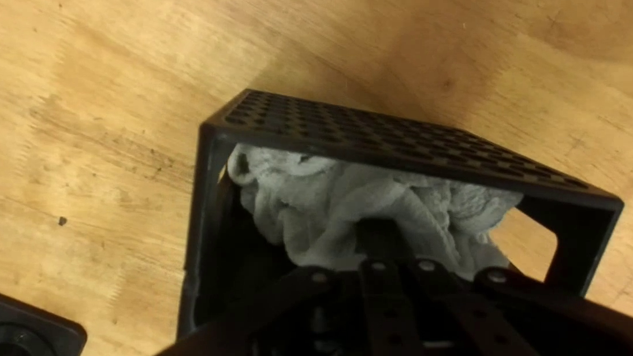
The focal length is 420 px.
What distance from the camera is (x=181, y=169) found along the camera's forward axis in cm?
26.1

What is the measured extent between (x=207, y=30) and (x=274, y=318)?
0.619 ft

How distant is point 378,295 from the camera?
105 millimetres

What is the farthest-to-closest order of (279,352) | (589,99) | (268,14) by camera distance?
(589,99), (268,14), (279,352)

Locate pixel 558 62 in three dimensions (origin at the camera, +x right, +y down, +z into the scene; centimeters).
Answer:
(14.2, -6.8, 25.7)

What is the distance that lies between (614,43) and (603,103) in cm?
3.5

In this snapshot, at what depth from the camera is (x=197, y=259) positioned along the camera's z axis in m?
0.132

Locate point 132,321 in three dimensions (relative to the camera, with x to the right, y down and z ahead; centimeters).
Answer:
(-12.9, 10.0, 28.9)

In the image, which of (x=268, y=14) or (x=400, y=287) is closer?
(x=400, y=287)

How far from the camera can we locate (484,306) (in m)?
0.101

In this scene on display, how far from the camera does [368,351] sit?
8.5 centimetres

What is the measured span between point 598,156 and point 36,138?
34.8 centimetres

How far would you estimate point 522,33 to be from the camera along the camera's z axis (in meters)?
0.251

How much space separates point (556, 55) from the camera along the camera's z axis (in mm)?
256

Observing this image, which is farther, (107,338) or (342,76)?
(107,338)

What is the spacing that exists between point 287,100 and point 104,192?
13.3 centimetres

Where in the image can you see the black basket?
[392,134]

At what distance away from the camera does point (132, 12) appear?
0.234m
